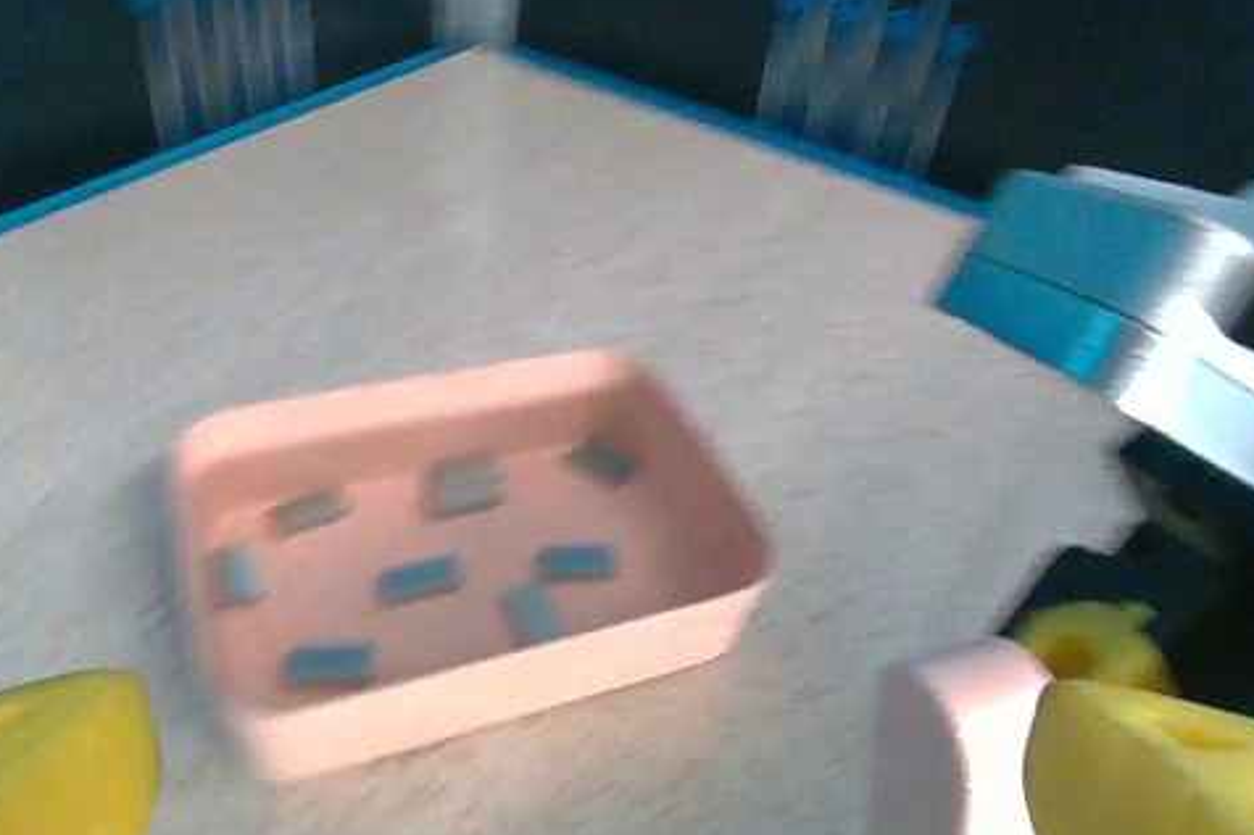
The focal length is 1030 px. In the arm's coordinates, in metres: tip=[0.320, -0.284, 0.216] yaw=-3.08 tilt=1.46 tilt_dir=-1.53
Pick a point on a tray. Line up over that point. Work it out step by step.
Tray: at (493, 688)
Where the gripper would land: below the picture
Gap right in the picture ≈ -0.012 m
Gap up in the picture ≈ 0.137 m
Picture right, in the arm's axes = (cos(yaw), sin(yaw)) = (cos(-3.08), sin(-3.08)) = (-0.998, -0.062)
Picture up, in the arm's axes = (-sin(yaw), cos(yaw)) = (0.062, -0.998)
Move = gap right × picture right + gap up × picture up = -0.012 × (-0.998, -0.062) + 0.137 × (0.062, -0.998) = (0.020, -0.136) m
Goal = tip + move = (0.320, -0.284) + (0.020, -0.136) = (0.340, -0.420) m
Length of the move = √(0.020² + (-0.136)²) = 0.137 m
Already lined up (within 0.02 m)? 0.137 ≥ 0.02, so no
